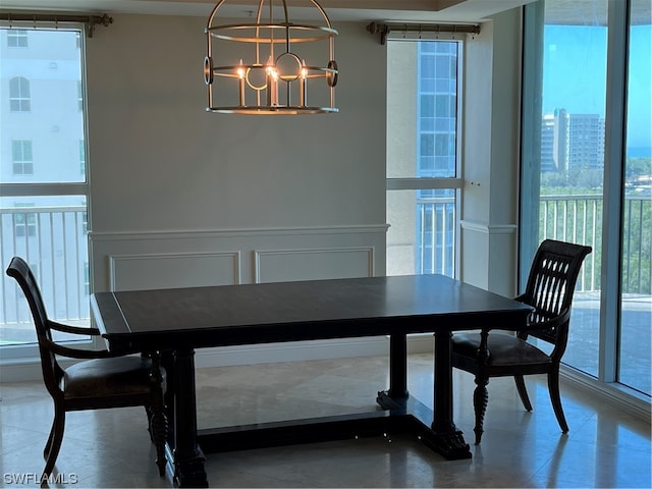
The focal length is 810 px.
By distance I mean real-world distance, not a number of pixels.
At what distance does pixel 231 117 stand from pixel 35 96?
3.95ft

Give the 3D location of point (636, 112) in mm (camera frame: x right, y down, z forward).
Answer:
(1678, -714, 4387)

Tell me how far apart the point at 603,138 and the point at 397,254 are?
1.67 m

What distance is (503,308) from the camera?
12.0 feet

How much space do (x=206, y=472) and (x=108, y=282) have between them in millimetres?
1894

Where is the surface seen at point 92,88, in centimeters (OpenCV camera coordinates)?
(-142, -95, 494)

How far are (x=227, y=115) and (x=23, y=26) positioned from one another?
51.7 inches

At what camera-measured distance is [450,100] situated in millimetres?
5703

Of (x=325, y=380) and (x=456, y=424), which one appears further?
(x=325, y=380)

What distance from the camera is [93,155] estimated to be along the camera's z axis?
196 inches

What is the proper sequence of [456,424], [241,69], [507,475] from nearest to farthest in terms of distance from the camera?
[241,69] → [507,475] → [456,424]

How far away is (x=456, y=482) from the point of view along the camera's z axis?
349 centimetres

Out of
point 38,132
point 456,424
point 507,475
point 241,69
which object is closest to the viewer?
point 241,69

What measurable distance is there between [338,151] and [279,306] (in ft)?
6.33

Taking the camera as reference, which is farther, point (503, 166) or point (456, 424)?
point (503, 166)

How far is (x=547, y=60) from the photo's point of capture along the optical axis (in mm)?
5145

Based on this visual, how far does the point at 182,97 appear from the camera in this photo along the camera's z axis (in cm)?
510

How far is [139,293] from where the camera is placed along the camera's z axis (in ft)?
13.2

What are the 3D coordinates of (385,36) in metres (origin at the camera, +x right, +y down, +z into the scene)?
(0.39, -1.36, 5.31)

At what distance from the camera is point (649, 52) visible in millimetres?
4262

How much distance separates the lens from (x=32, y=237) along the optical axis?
16.8ft

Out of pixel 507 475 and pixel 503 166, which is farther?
pixel 503 166

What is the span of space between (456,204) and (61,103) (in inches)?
109
